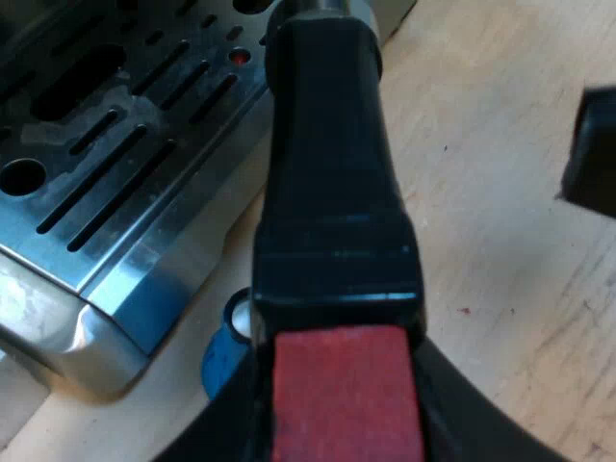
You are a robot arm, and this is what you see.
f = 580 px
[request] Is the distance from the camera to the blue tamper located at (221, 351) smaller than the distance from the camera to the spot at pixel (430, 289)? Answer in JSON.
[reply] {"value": true}
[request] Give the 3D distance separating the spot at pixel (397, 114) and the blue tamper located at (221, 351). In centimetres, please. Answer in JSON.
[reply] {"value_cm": 18.4}
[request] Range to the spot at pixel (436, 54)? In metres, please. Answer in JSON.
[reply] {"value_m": 0.381}
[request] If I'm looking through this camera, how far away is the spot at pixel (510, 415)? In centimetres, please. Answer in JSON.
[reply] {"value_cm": 26.6}
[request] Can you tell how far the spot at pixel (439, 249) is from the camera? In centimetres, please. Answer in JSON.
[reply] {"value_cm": 30.8}
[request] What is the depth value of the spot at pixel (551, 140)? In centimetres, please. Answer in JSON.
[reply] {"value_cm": 35.1}
